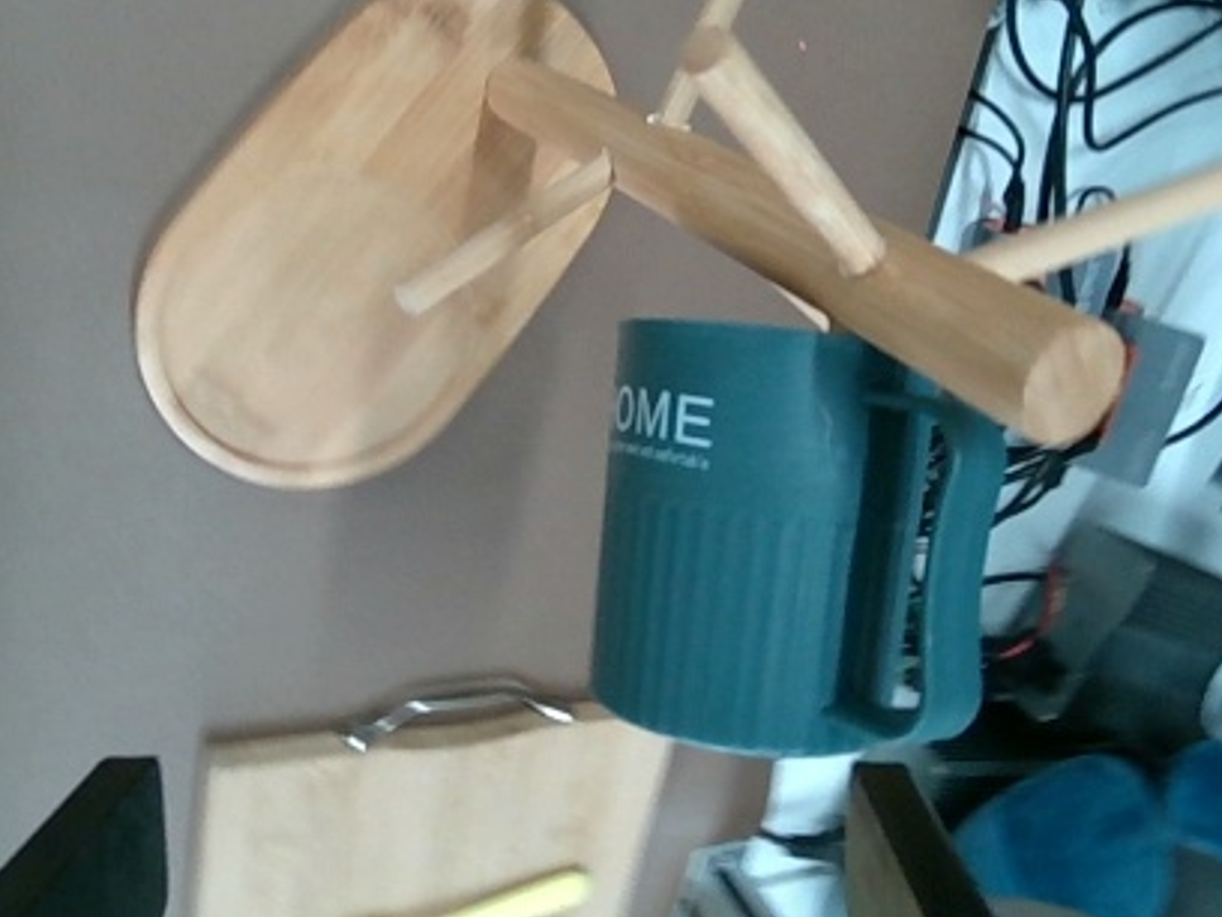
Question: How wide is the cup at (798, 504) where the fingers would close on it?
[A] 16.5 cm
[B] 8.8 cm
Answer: B

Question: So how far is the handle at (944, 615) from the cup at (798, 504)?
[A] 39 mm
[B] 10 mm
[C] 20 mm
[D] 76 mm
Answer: A

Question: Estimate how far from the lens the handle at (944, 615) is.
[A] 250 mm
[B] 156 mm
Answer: A

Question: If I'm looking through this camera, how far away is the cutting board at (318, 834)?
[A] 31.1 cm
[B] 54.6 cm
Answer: B

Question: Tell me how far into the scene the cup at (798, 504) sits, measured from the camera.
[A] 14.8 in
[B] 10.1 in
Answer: B

